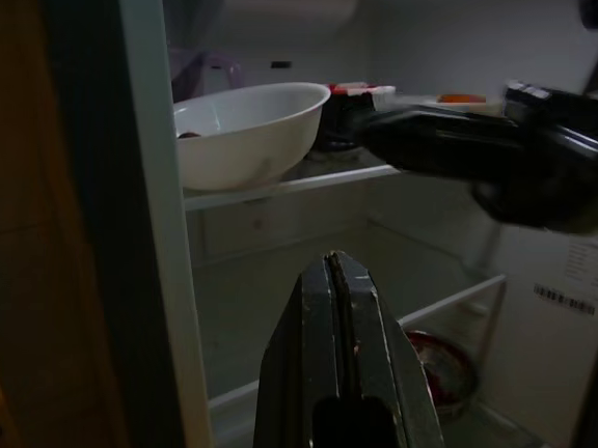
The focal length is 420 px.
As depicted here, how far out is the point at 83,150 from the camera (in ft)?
0.509

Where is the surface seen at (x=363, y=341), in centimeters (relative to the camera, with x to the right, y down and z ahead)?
(1.1, 2.0, 7.2)

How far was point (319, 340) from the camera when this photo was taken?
73 mm

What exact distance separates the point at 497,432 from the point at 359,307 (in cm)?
62.3

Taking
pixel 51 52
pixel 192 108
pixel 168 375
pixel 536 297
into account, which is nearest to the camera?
pixel 51 52

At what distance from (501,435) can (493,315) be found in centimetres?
16.6

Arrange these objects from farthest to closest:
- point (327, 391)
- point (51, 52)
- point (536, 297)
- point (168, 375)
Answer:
point (536, 297) → point (168, 375) → point (51, 52) → point (327, 391)

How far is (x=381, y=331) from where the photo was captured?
0.075m

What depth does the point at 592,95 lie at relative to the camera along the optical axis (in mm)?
170

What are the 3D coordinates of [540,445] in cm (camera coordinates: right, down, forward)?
(31.7, 29.1, 54.1)

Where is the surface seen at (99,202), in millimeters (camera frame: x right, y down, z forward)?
(-76, -8, 162)

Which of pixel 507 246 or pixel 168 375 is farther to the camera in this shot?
pixel 507 246

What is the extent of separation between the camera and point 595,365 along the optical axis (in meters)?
0.477

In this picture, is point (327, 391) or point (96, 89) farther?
point (96, 89)

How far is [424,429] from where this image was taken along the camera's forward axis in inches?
2.43

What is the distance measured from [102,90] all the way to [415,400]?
0.145 m

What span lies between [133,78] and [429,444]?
14.9 cm

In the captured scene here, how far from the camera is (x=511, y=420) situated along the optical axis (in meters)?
0.572

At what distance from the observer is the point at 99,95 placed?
15.2cm

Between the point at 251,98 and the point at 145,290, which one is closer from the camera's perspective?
the point at 145,290

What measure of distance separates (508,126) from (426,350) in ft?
1.638

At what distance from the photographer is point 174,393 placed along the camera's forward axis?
196 millimetres
